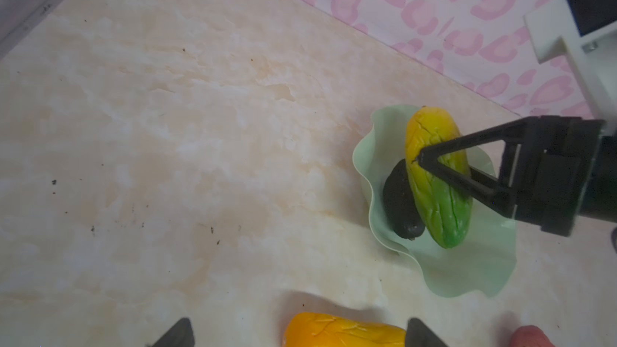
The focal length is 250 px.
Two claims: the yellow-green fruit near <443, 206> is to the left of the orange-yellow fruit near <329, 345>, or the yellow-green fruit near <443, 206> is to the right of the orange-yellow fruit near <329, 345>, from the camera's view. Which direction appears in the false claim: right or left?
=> left
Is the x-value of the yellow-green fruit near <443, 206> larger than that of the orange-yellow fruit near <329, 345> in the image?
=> yes
